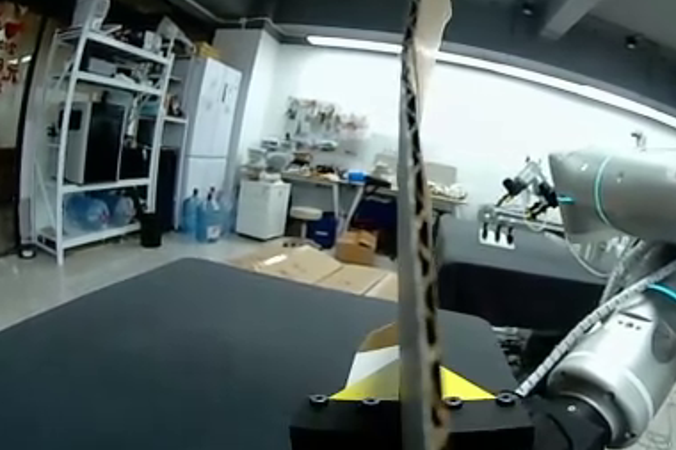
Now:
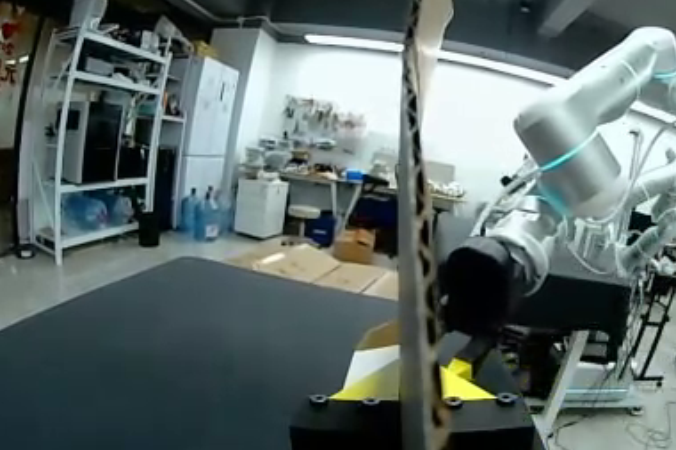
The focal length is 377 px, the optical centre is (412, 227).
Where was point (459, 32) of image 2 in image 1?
[460, 34]
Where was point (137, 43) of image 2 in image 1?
[140, 44]
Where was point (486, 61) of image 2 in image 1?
[487, 63]
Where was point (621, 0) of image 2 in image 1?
[624, 2]
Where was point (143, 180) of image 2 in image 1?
[145, 181]
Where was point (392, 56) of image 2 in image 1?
[392, 57]
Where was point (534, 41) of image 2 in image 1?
[536, 44]
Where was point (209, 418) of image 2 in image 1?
[210, 419]
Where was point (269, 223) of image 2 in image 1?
[271, 224]
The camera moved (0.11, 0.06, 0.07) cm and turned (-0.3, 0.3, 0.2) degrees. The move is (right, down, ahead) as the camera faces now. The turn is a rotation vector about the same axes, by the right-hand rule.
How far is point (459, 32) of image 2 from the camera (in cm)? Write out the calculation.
Same point in image 1: (460, 34)
Lens distortion: too large to triangulate
Estimated depth ≈ 424.3 cm
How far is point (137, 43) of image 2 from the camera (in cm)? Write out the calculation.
Same point in image 1: (140, 44)
Lens distortion: too large to triangulate
Estimated depth ≈ 235.7 cm
